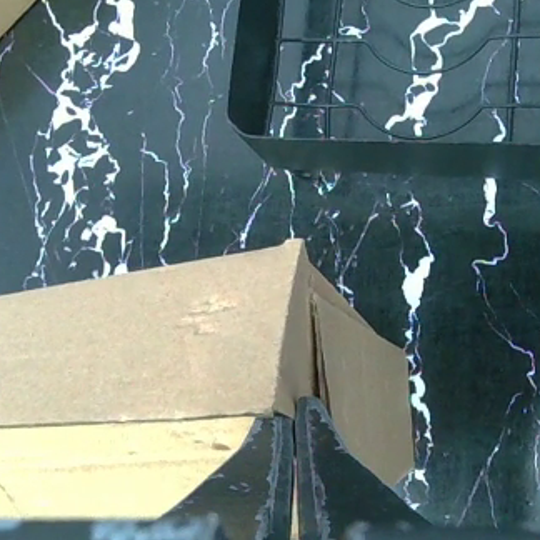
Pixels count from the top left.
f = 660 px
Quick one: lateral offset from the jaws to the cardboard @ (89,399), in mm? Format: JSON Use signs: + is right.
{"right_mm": -51}
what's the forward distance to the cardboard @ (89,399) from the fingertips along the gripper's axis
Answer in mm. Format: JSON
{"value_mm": 10}
